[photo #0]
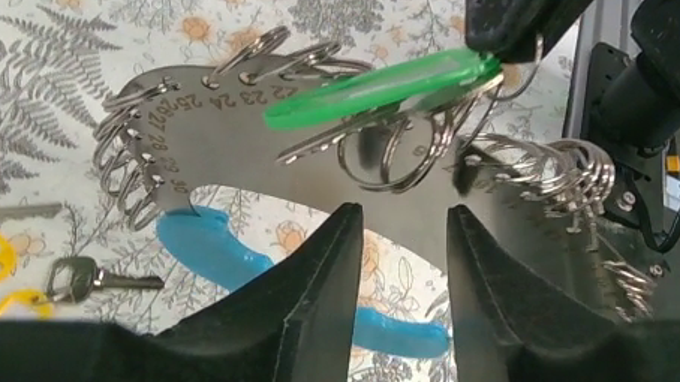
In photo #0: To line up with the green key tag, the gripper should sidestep right.
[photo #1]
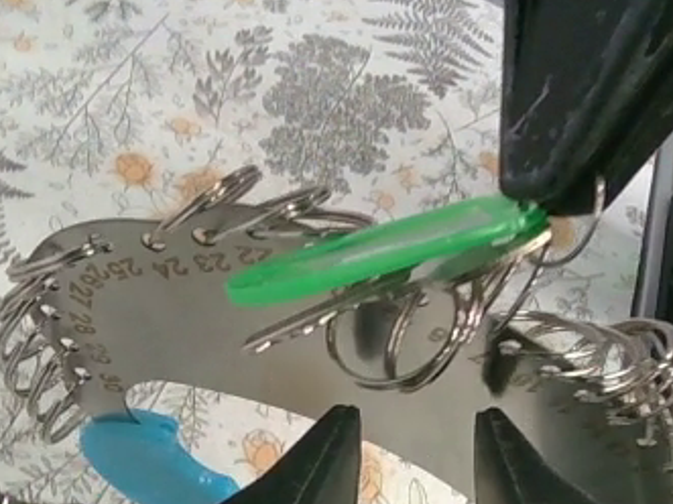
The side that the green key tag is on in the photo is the right.
